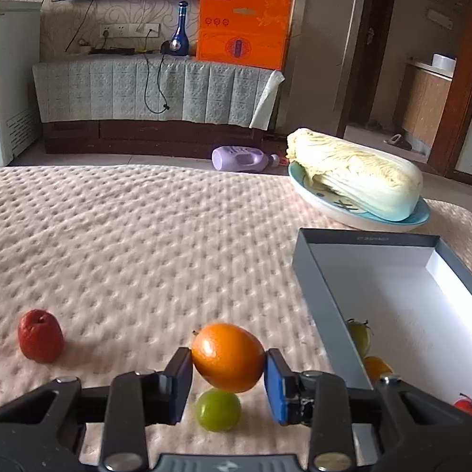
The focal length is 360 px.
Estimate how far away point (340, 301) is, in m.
0.299
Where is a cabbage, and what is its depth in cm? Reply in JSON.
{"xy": [358, 181], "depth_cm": 41.3}
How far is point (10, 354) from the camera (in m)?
0.217
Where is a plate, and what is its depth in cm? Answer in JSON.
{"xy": [422, 215], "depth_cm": 41.4}
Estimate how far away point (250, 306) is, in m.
0.289
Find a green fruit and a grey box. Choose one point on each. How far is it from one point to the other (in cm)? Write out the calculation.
Green fruit: pixel (218, 409), depth ≈ 18.9 cm
Grey box: pixel (330, 318), depth ≈ 24.6 cm
Difference across the image ≈ 9.0 cm
Depth difference = 24.6 - 18.9 = 5.7 cm
Straight-line distance = √(difference across the image² + depth difference²) = √(9.0² + 5.7²) = 10.7 cm
